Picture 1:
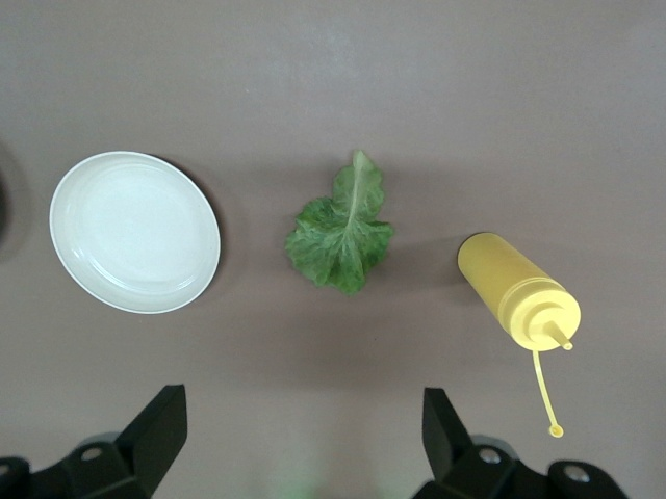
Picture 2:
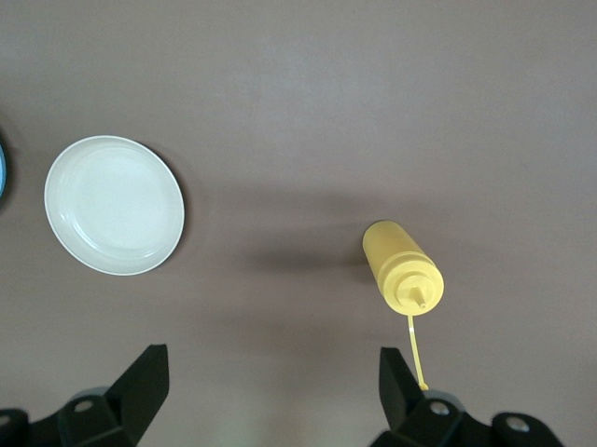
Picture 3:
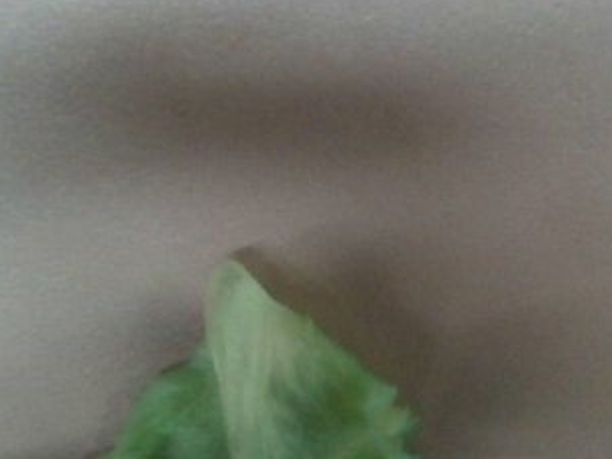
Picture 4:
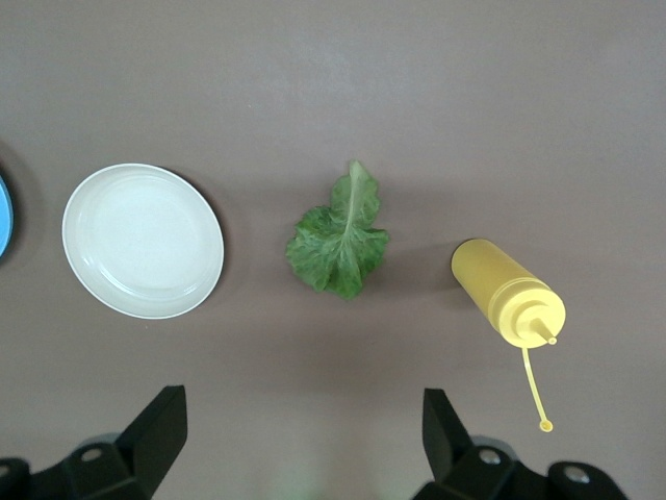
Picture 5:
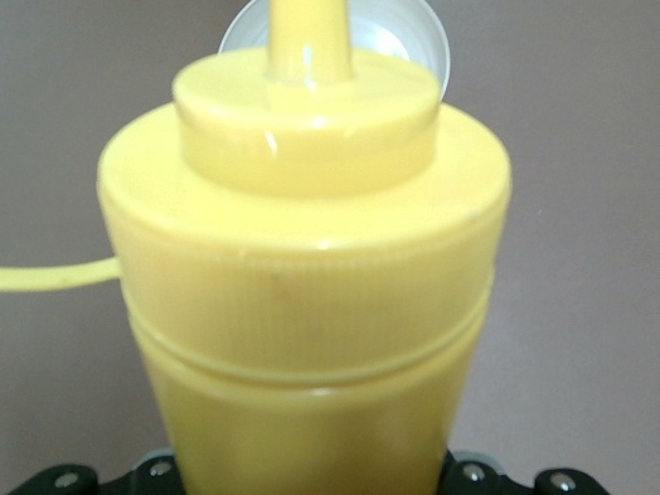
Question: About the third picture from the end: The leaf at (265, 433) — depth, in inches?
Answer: 5.4

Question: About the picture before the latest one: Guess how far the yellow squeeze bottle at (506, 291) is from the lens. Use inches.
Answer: 14.5

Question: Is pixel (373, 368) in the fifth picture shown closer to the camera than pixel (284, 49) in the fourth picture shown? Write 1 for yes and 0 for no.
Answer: 1

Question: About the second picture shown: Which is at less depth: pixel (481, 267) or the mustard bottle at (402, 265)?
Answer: mustard bottle at (402, 265)

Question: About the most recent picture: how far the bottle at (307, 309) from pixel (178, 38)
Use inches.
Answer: 18.5

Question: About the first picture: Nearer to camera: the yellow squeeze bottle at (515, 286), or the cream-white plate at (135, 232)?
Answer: yellow squeeze bottle

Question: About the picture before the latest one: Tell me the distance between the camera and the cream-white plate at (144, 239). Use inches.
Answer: 20.1

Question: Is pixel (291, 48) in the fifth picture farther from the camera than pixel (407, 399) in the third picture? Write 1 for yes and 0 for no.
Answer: 0

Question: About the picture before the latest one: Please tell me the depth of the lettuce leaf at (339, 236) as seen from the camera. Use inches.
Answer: 19.5

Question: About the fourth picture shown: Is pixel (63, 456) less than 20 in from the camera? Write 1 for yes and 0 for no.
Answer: 0

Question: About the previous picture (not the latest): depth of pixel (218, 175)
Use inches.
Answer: 19.4

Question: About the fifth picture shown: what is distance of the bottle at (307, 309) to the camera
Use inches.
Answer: 2.7

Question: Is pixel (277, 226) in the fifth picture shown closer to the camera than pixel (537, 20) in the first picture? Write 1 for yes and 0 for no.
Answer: 1

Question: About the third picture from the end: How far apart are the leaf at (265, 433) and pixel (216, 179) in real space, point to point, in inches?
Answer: 1.8

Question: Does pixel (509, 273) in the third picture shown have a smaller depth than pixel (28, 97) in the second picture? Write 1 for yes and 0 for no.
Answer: 1

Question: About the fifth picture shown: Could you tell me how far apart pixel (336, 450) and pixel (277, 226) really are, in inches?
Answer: 1.7

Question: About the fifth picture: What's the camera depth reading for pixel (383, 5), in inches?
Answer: 17.2

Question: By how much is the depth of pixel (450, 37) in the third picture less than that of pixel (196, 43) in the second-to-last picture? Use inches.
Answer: 12.3

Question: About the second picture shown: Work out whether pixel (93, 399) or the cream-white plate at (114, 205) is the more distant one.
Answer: cream-white plate at (114, 205)

